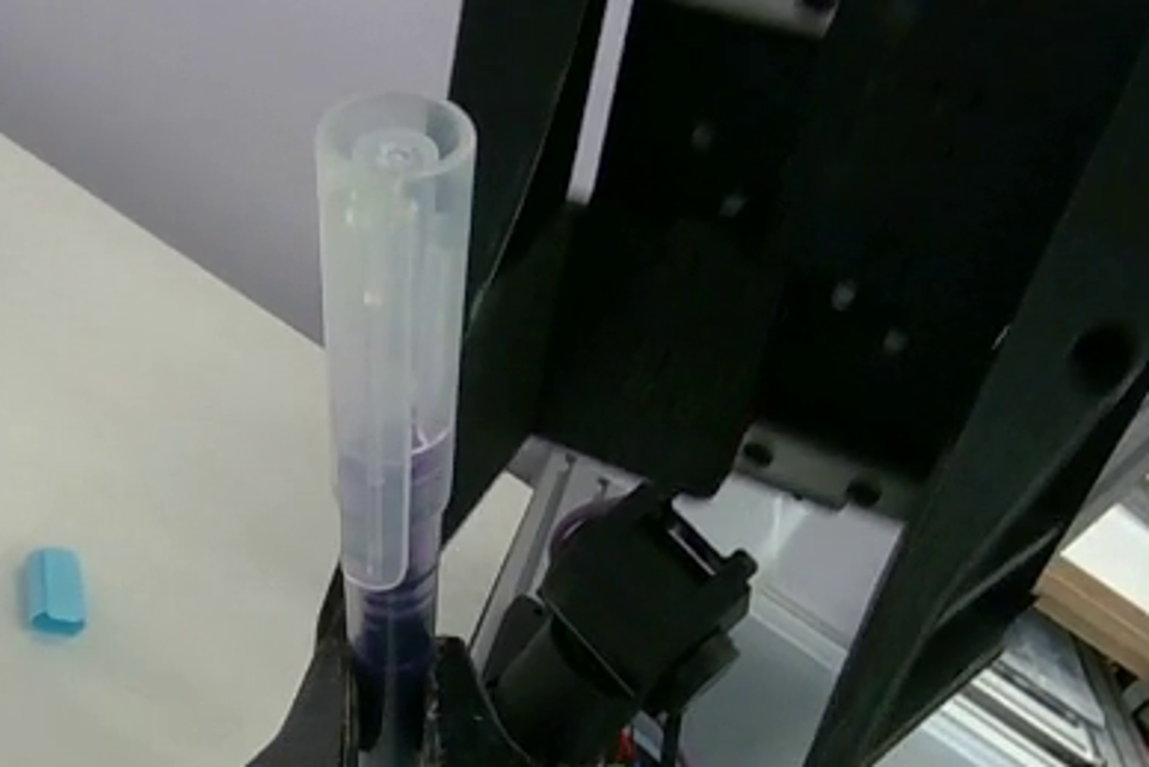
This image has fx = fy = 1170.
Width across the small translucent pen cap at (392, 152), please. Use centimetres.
Approx. 1.1 centimetres

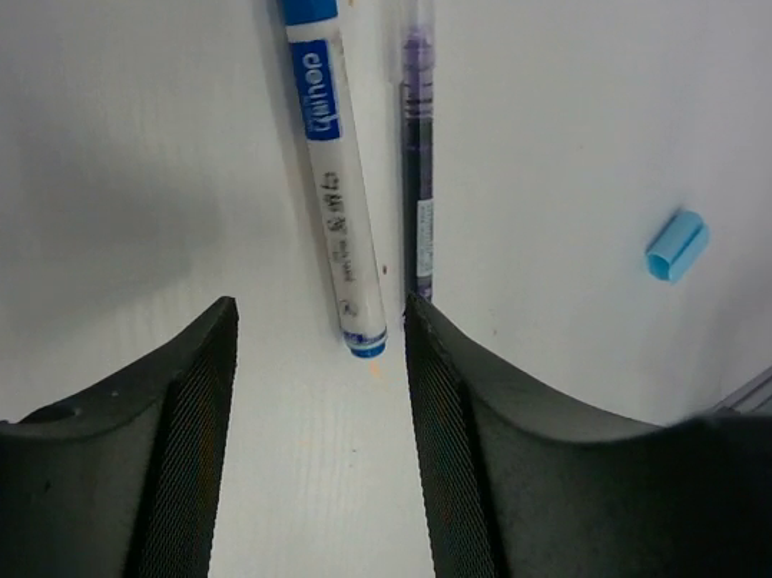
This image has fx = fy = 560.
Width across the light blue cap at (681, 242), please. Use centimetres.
Approx. 2.3 centimetres

